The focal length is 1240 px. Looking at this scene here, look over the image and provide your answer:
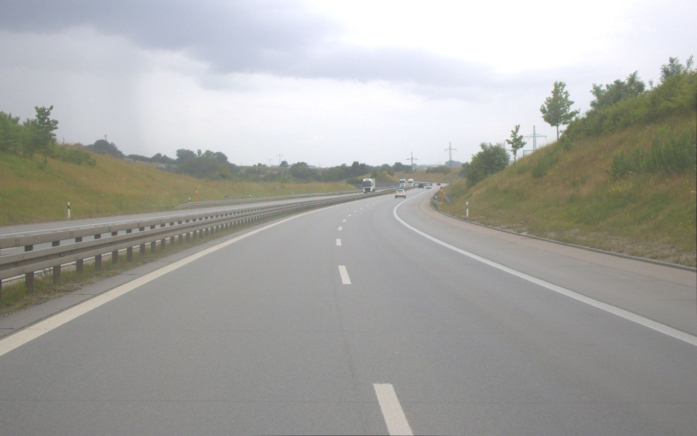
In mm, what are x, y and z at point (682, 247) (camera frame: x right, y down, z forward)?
(8937, 906, 33036)

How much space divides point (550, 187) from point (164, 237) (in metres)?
50.3

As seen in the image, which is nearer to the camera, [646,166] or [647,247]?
[647,247]

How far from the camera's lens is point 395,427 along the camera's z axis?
8261 millimetres

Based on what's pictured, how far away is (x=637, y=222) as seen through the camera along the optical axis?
140 ft

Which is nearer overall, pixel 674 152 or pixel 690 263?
pixel 690 263

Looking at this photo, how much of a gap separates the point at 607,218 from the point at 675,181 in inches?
114

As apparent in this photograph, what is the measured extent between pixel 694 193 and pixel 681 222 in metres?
4.94

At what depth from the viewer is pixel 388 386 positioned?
32.8ft

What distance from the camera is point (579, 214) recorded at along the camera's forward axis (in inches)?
2121

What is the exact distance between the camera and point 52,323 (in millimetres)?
14453

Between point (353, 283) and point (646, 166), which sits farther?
point (646, 166)

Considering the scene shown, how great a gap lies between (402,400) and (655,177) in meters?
42.9

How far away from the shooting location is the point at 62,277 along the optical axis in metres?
22.1

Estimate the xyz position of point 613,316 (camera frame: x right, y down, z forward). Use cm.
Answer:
(354, 136, 1648)

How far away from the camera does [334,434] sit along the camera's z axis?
26.4 feet

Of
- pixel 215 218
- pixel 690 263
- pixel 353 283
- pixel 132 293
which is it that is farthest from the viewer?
pixel 215 218

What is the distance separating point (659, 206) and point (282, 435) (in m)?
37.6

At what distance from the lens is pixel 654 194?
47.2m

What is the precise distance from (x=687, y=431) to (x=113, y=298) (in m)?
11.5

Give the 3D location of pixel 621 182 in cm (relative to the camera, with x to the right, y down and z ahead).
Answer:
(1231, -138, 5556)

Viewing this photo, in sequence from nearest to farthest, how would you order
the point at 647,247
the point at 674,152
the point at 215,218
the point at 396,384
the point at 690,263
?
the point at 396,384, the point at 690,263, the point at 647,247, the point at 215,218, the point at 674,152

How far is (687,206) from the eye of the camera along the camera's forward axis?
41.0m
